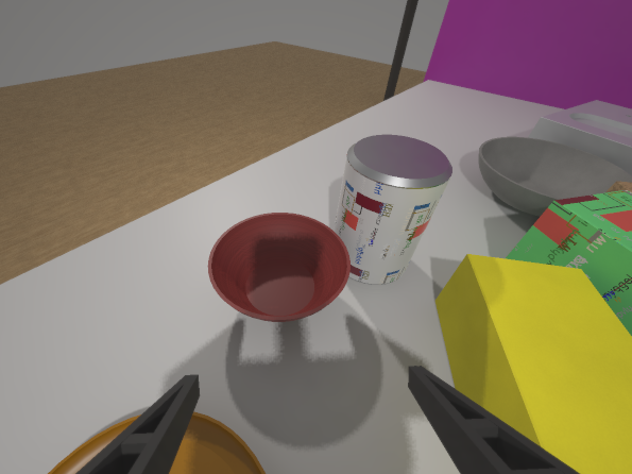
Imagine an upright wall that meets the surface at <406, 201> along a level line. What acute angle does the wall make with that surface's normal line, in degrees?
90
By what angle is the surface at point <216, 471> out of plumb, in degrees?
90
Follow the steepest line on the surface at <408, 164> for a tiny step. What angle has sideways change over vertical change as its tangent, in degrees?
90
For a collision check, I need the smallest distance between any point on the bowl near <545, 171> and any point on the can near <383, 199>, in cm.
14
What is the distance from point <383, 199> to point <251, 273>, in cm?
13
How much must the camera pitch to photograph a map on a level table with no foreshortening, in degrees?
47
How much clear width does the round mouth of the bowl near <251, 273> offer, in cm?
10
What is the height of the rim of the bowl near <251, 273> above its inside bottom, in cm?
4
